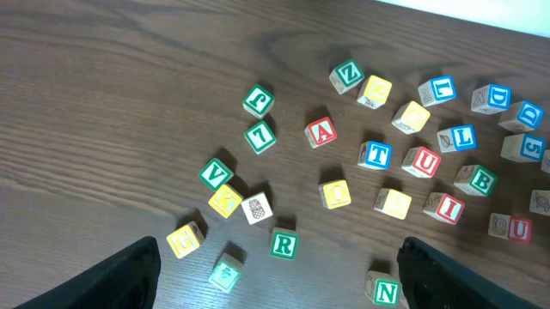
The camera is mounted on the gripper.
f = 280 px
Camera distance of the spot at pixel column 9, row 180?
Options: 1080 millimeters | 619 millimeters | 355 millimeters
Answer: 355 millimeters
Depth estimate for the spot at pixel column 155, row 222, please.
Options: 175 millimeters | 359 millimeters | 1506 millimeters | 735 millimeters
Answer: 359 millimeters
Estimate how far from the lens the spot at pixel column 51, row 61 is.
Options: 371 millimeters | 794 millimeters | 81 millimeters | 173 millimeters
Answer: 371 millimeters
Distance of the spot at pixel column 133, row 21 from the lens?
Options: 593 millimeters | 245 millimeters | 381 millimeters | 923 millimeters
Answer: 381 millimeters
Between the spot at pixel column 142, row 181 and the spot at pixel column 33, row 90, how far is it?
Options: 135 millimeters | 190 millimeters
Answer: 190 millimeters
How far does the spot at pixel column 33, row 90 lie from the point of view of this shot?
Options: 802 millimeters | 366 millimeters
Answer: 366 millimeters
